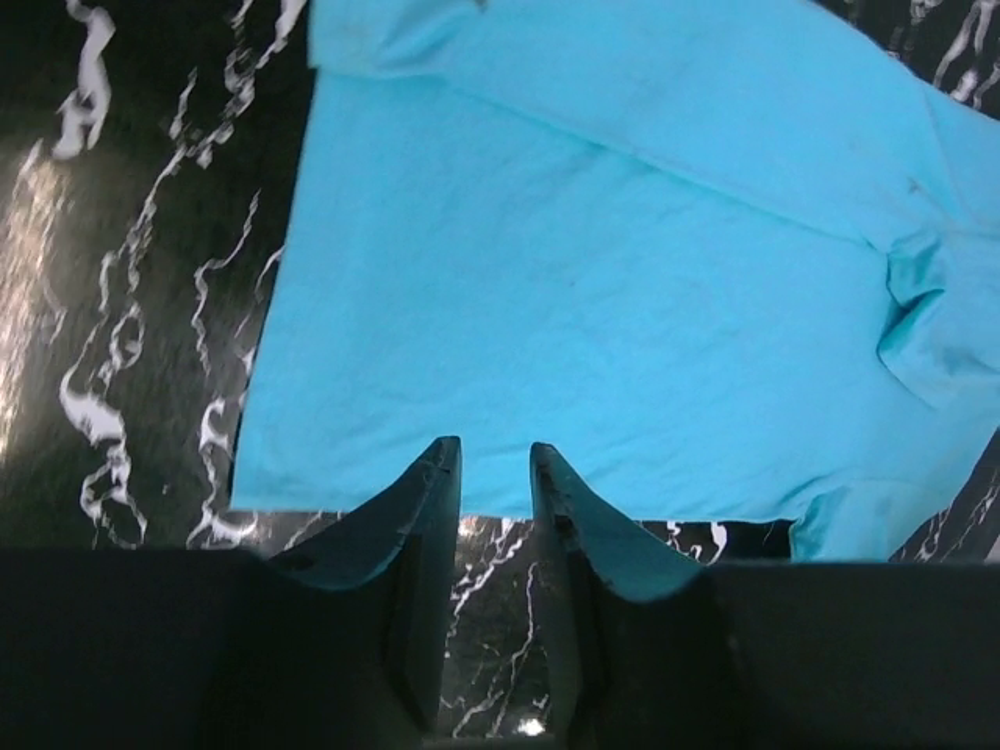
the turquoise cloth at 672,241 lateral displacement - 3.8 inches right
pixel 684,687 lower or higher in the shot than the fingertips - lower
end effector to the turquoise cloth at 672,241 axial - 7.9 inches
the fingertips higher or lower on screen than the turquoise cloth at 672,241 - lower
